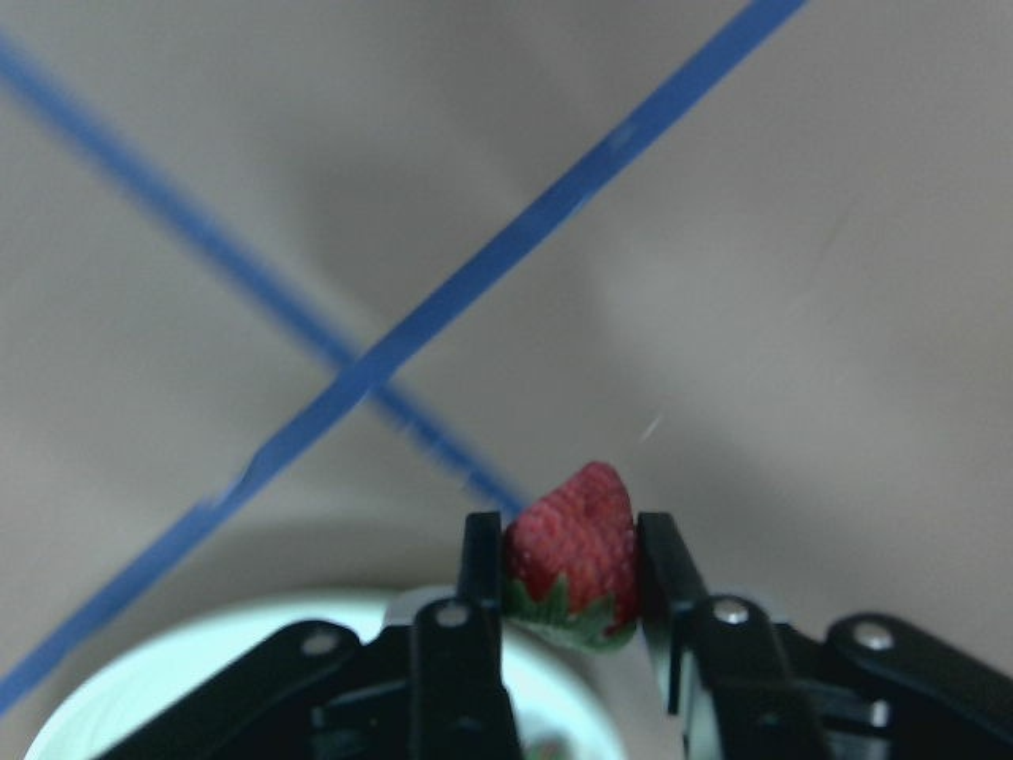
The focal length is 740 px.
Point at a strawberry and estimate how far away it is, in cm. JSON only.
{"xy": [572, 545], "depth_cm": 14.7}
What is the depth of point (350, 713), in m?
0.101
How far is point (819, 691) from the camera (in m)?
0.100
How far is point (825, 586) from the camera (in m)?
0.265
